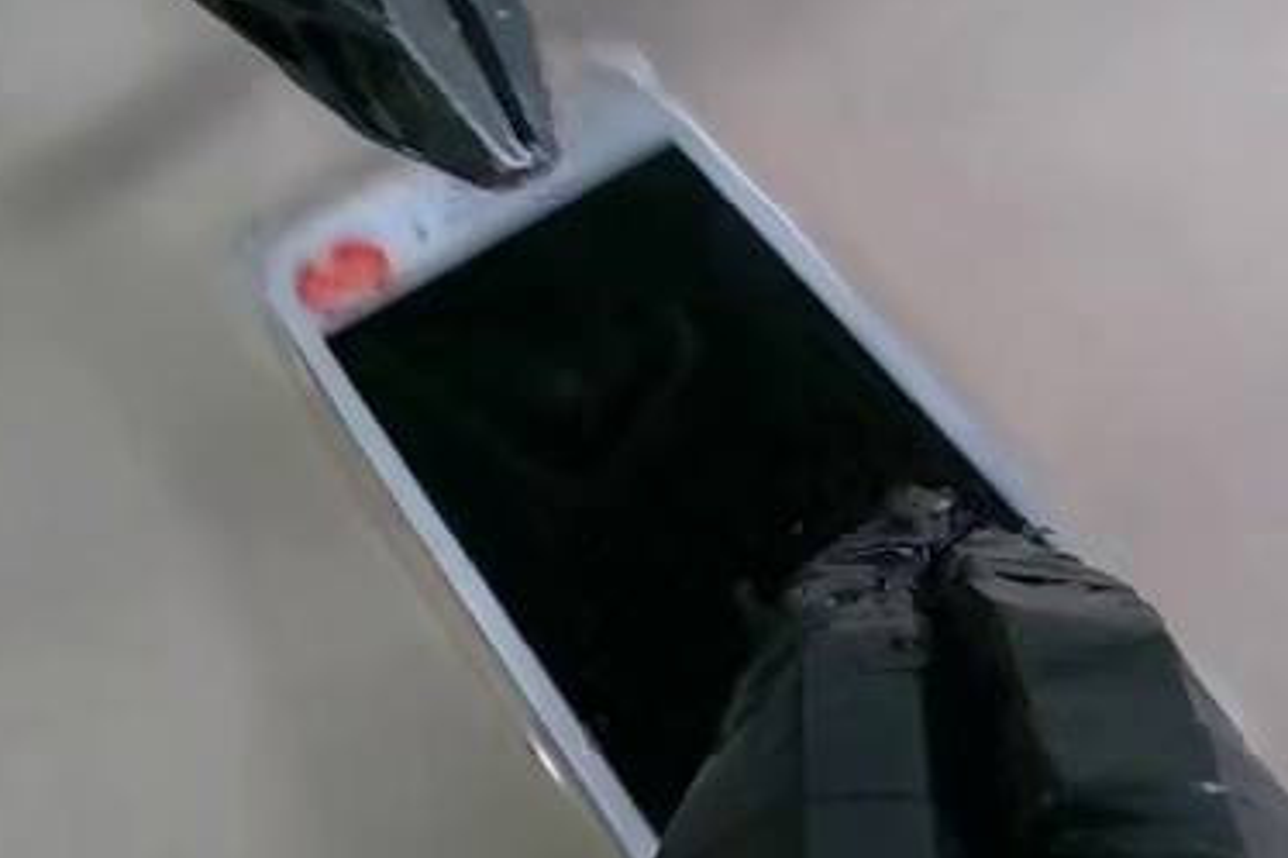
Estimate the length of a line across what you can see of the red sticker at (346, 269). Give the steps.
Actual size ≈ 1.1 cm
Endpoints: (298, 289), (384, 255)
Apparent size = sqrt((384 - 298)^2 + (289 - 255)^2) = 92 px
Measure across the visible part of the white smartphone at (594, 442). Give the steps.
Actual size ≈ 6.0 cm
Endpoints: (435, 570), (823, 260)
Apparent size = sqrt((823 - 435)^2 + (570 - 260)^2) = 497 px
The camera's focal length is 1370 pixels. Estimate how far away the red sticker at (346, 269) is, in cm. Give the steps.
Distance from the camera = focal length * actual size / apparent size = 1370 * 1.1 / 92 = 16.4 cm
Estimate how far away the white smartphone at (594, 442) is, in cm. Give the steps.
Distance from the camera = focal length * actual size / apparent size = 1370 * 6.0 / 497 = 16.5 cm
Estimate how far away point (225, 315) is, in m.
0.168
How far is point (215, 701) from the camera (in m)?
0.149
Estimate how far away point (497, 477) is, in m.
0.156
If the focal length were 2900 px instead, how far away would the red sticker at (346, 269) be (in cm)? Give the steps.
Distance from the camera = focal length * actual size / apparent size = 2900 * 1.1 / 92 = 34.7 cm
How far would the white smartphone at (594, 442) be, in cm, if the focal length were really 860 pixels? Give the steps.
Distance from the camera = focal length * actual size / apparent size = 860 * 6.0 / 497 = 10.4 cm
